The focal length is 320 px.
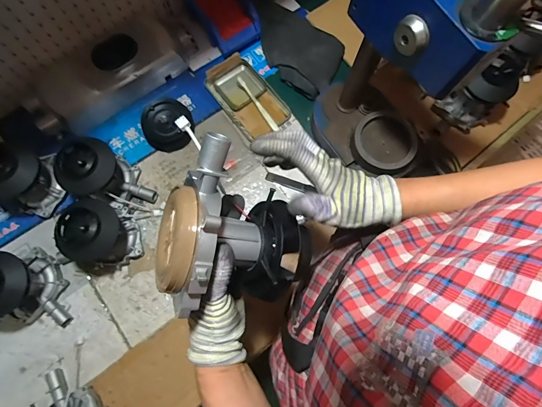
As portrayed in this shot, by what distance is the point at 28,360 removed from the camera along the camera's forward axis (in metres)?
0.604

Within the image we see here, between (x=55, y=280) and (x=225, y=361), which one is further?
(x=55, y=280)

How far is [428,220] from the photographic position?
0.293 meters

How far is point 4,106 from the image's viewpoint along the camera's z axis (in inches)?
27.48

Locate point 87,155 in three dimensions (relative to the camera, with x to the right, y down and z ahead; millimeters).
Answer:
(-334, -86, 581)

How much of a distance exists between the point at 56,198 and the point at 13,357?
1.008ft

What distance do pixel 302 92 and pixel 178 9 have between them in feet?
1.223

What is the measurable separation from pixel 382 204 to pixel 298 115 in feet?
1.520

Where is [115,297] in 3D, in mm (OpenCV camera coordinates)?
(-307, 186, 632)

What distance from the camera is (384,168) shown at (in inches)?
24.82

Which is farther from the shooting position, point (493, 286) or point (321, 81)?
point (321, 81)

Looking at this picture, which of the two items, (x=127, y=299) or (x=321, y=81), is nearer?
(x=127, y=299)

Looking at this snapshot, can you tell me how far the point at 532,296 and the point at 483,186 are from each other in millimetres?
211

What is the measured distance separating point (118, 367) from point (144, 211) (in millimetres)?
300

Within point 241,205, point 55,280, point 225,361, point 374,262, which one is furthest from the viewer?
point 55,280

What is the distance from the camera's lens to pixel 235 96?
2.455ft

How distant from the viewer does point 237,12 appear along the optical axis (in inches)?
29.54

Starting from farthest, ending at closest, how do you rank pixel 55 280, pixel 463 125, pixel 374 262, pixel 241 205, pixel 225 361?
pixel 463 125
pixel 55 280
pixel 241 205
pixel 225 361
pixel 374 262

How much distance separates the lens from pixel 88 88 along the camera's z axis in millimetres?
664

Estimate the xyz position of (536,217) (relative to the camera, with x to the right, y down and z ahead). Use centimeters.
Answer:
(16.0, 0.8, 19.3)

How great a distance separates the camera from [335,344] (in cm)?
21.3

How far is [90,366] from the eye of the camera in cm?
59.9

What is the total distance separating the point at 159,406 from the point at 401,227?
558 mm
